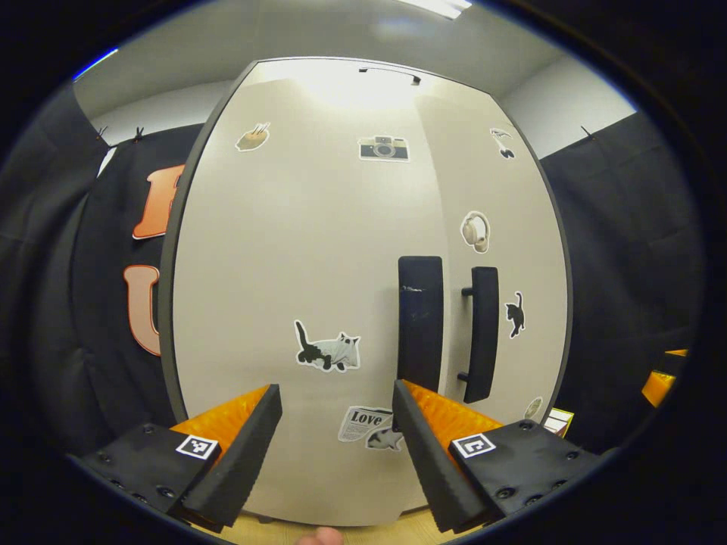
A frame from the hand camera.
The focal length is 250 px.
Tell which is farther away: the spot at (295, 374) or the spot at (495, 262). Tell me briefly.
the spot at (495, 262)
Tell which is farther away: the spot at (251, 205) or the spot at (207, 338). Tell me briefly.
the spot at (251, 205)
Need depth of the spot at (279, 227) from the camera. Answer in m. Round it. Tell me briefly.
The camera is 0.20 m from the spot at (279, 227).
